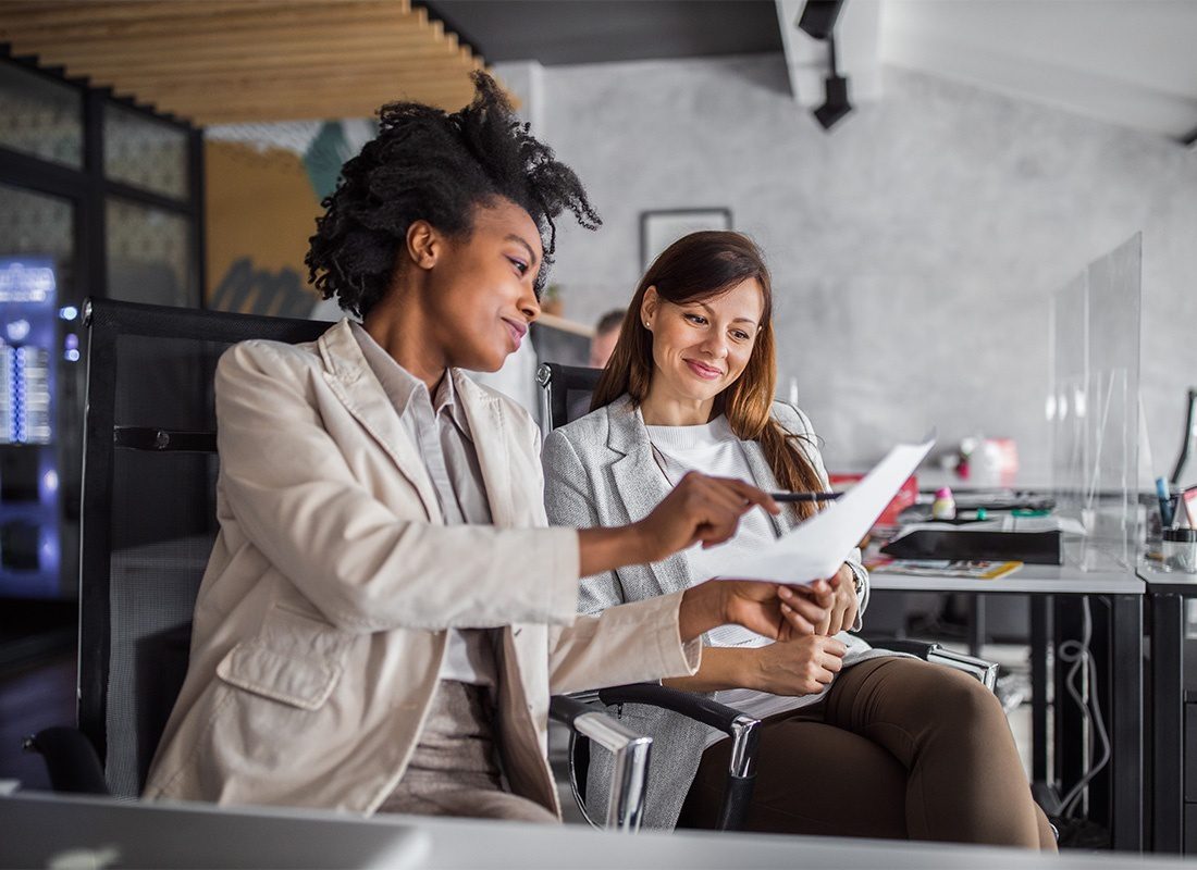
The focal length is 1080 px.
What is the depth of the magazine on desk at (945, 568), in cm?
224.4
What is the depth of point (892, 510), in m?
3.254
